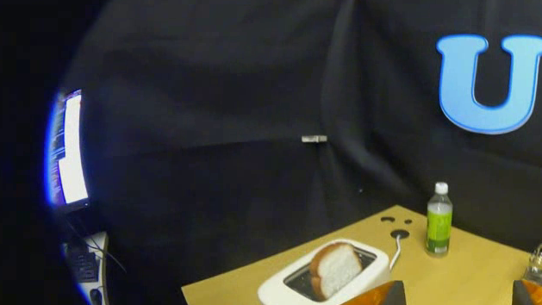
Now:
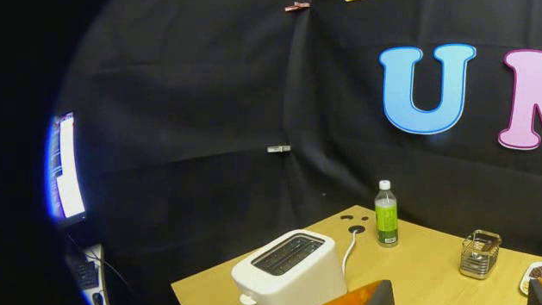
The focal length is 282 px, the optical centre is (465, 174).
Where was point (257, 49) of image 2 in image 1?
[295, 30]
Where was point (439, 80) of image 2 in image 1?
[507, 74]
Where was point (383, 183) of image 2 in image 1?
[440, 186]
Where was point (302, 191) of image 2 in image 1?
[338, 187]
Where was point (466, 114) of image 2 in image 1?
[535, 114]
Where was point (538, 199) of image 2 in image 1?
out of view
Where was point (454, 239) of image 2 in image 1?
[511, 252]
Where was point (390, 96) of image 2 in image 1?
[448, 88]
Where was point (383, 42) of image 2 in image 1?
[440, 29]
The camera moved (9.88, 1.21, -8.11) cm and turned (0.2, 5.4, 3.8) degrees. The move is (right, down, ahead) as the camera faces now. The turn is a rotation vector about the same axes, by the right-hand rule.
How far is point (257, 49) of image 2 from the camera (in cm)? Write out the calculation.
Same point in image 1: (295, 30)
Lens distortion: too large to triangulate
Depth ≈ 77.9 cm
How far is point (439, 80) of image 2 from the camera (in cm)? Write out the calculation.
Same point in image 1: (507, 74)
Lens distortion: too large to triangulate
Depth ≈ 77.7 cm
